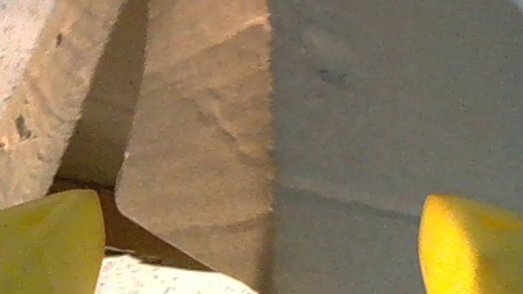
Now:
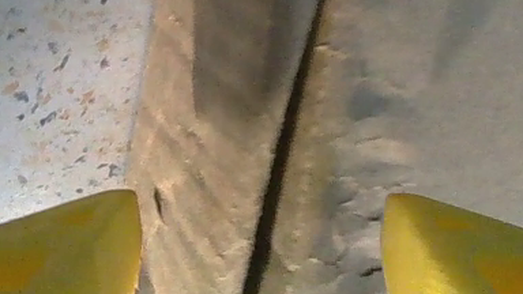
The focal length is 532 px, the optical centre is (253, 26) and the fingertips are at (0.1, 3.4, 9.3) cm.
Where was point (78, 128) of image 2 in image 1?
out of view
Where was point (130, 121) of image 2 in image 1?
[0, 72]
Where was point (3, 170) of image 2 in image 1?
out of view
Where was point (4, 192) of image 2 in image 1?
out of view
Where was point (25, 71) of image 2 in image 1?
out of view
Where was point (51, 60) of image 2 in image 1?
out of view
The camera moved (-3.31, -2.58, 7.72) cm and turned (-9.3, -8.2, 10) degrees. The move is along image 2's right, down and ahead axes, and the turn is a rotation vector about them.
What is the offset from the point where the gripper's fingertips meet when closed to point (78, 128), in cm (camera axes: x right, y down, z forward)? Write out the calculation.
Match in image 1: out of view, so can't triangulate
Depth by eye: about 12.5 cm
Right of the camera = (x - centre x) * depth / focal length = (78 - 253) * 12.5 / 532 = -4.1 cm
Down from the camera = (y - centre y) * depth / focal length = (128 - 26) * 12.5 / 532 = 2.4 cm
From the fingertips = (right, down, depth) - fingertips = (-4.1, 2.4, 12.5) - (0.1, 3.4, 9.3) = (-4.2, -1.0, 3.2) cm
Between the fingers? no
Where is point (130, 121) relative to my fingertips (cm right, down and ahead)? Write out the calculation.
Match in image 1: (0, 72)
Lens distortion: small
Without the rotation = (0, 72) rotated by (9.3, 8.2, -10) degrees = (93, 20)
Shift in y = 20 - 121 = -101 px
Pixels from centre = 20 - 26 = -6 px
Depth = (focal length * move down - pixels from centre * move ahead) / shift = (532 * (-2.58) - (-6) * 7.72) / (-101) = (-1372.56 - (-46.32)) / (-101) = -1326.24 / (-101) = 13.1 cm
Right of the camera = (x - centre x) * depth / focal length = (130 - 253) * 13.1 / 532 = -3.0 cm
Down from the camera = (y - centre y) * depth / focal length = (121 - 26) * 13.1 / 532 = 2.3 cm
From the fingertips = (right, down, depth) - fingertips = (-3.0, 2.3, 13.1) - (0.1, 3.4, 9.3) = (-3.1, -1.1, 3.8) cm
Between the fingers? no
